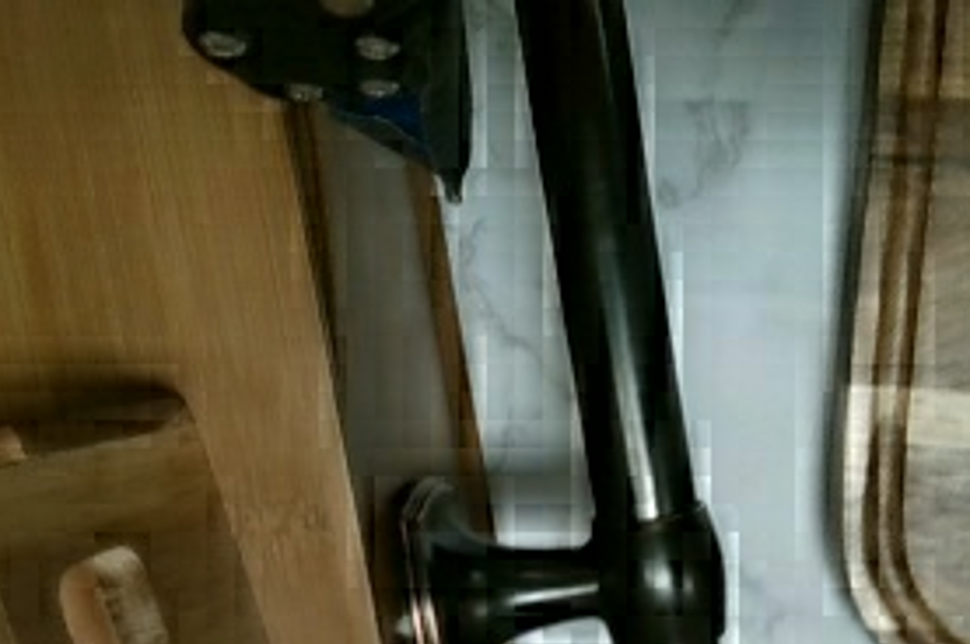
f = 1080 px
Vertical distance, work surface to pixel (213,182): 129 mm
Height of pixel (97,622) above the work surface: 173 mm
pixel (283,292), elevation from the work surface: 129 mm
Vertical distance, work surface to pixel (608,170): 81 mm
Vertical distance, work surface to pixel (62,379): 129 mm
